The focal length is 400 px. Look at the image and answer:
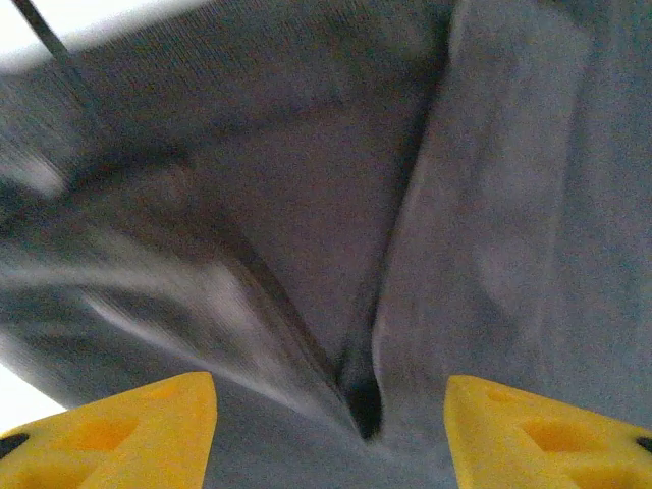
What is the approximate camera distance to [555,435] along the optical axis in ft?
0.24

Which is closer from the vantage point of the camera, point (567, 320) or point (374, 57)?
point (374, 57)

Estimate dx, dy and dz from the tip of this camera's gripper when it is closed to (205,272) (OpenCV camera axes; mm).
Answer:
(-41, -26, 40)

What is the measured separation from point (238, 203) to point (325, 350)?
66 millimetres

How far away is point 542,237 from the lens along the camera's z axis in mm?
181

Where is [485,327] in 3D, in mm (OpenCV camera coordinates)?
(73, 37, 182)

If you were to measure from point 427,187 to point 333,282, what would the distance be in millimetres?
51

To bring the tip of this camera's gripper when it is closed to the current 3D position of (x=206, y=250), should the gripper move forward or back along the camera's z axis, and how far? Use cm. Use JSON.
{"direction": "forward", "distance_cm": 3.8}

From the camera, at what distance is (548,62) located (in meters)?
0.16

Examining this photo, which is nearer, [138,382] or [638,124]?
[138,382]

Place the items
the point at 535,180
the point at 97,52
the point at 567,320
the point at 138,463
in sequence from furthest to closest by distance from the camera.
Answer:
the point at 567,320 > the point at 535,180 > the point at 97,52 > the point at 138,463

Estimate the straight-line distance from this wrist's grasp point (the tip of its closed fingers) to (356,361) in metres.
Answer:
0.07

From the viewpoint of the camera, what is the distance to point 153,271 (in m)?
0.13

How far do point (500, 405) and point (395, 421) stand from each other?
4.45 inches

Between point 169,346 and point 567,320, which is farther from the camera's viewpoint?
point 567,320

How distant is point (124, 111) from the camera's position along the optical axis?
11.4cm

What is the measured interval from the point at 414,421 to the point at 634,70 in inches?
7.22

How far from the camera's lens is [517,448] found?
0.06 meters

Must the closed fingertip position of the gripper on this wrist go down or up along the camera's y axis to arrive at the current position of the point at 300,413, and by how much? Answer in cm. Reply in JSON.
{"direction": "down", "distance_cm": 3.2}

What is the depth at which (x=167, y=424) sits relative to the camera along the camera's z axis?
0.07m

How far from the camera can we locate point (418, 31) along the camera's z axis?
0.14 meters

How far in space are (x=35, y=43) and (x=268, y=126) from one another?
6.4 centimetres

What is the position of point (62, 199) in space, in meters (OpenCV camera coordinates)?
(-0.075, -0.014, 0.114)

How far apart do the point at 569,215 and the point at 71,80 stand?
0.20 meters

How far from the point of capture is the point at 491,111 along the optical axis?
0.16 metres

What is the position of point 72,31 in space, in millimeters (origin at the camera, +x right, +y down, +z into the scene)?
(-67, -57, 106)

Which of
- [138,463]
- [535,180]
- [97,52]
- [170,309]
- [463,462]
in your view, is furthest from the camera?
[535,180]
